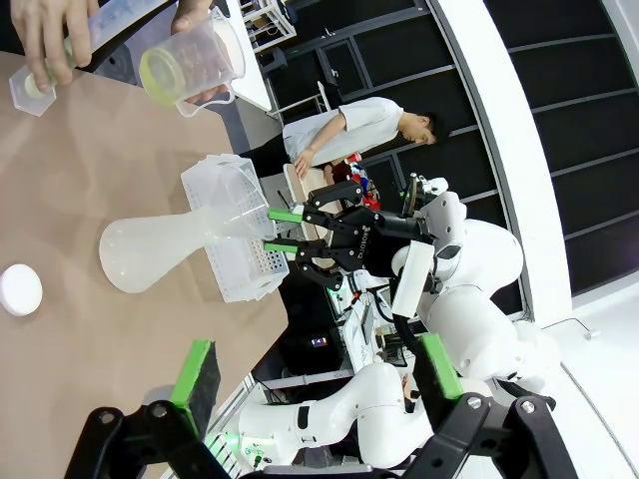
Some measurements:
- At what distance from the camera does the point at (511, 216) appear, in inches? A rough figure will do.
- It's about 169 in away.
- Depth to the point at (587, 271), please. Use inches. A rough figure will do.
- I'd estimate 161 in.
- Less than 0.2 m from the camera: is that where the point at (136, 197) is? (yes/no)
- No
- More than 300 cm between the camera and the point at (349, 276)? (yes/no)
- No
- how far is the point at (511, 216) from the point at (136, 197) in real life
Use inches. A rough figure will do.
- It's about 186 in.
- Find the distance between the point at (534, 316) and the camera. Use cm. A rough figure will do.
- That's 430 cm.
